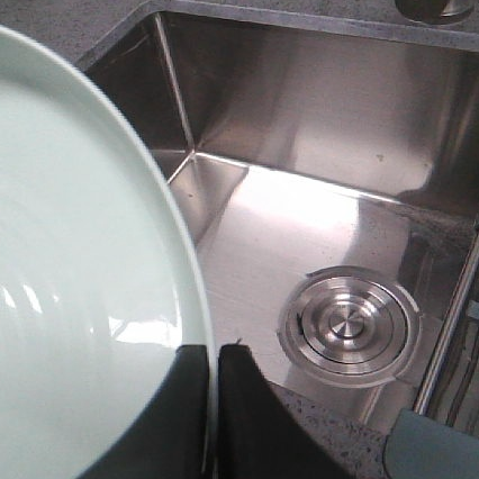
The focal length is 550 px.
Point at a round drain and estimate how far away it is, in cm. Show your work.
Position in the image: (349, 321)
Opposite edges: (291, 296), (407, 354)
Size in pixels = √((407 - 291)² + (354 - 296)²) = 130 px
Physical size ≈ 12.6 cm
Distance from the camera = focal length · physical size / size in pixels = 550 · 12.6 / 130 = 53.3 cm
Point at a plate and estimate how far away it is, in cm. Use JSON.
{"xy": [29, 289], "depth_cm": 15.9}
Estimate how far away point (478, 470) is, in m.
0.24
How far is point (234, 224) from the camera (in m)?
0.65
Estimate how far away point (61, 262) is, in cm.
16.0
